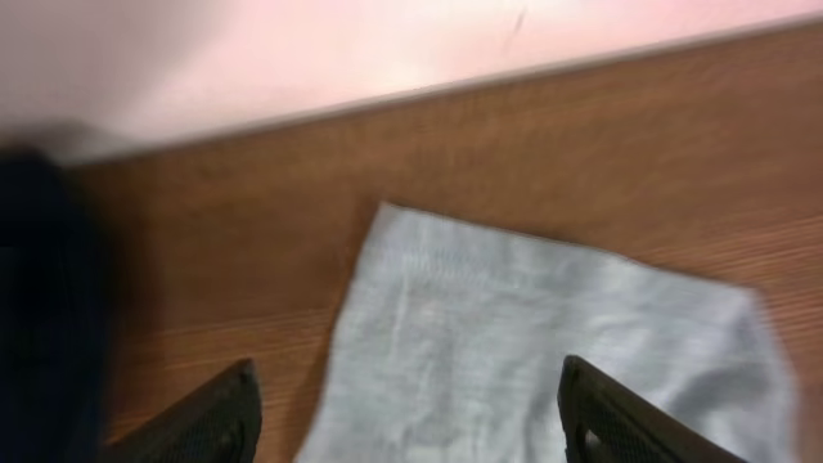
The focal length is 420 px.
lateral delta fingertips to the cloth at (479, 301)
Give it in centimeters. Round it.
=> For the cloth at (479, 301): 3 cm to the right.
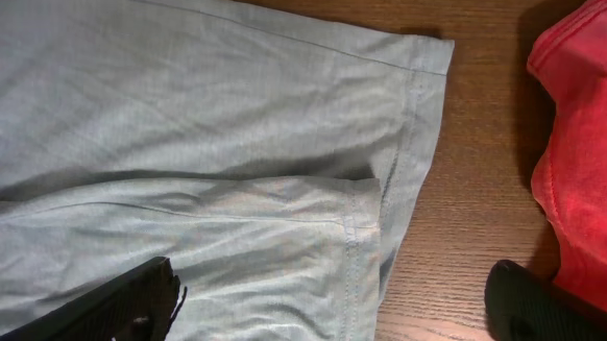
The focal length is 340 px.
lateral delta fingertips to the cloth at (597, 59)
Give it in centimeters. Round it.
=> For the cloth at (597, 59): 14 cm to the right.
